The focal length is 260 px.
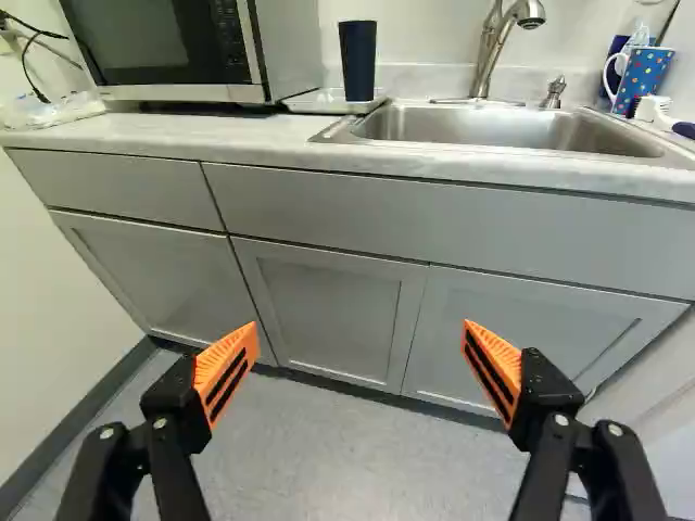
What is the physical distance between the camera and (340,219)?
0.49 metres

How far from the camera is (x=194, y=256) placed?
0.67 metres

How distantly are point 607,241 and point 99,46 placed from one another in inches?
46.21

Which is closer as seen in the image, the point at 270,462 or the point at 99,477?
the point at 99,477

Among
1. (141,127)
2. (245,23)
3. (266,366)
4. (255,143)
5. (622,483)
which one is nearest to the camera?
(622,483)

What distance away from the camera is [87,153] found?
542 mm

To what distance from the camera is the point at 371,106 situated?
24.72 inches

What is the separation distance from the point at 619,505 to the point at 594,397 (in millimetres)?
844

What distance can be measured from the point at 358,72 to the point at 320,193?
374 mm

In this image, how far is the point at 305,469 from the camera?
81.7cm

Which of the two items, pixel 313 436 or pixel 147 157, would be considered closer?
pixel 147 157

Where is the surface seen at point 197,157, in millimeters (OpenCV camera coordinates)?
(-301, -212, 485)

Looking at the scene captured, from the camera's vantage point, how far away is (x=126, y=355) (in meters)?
1.05

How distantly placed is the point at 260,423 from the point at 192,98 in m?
1.01

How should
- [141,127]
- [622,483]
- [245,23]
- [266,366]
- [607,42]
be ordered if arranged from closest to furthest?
[622,483] → [245,23] → [141,127] → [607,42] → [266,366]

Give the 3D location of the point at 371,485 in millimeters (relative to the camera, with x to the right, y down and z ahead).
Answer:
(44, 654, 785)

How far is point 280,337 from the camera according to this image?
2.734 ft

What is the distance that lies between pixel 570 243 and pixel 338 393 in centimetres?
88.1

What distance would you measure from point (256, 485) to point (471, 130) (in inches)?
48.86

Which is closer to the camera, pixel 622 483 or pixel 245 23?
pixel 622 483

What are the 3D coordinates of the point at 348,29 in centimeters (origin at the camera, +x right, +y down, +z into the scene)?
(-2.1, -53.7, 56.9)

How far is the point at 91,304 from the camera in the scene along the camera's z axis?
2.988 ft

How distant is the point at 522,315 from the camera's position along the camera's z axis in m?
0.54
